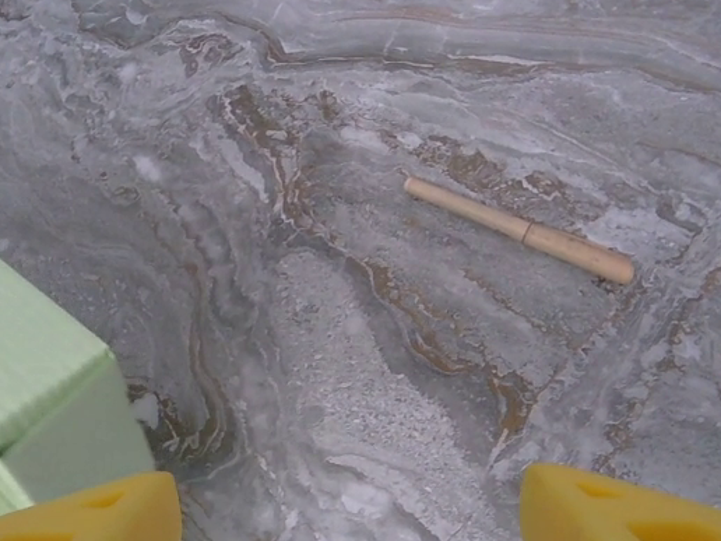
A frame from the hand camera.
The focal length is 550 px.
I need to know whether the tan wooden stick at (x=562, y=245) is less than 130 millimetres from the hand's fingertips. no
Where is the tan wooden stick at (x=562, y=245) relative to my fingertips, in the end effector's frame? 119 millimetres right / 34 millimetres down / 208 millimetres forward
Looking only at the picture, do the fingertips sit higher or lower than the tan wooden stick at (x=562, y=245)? lower
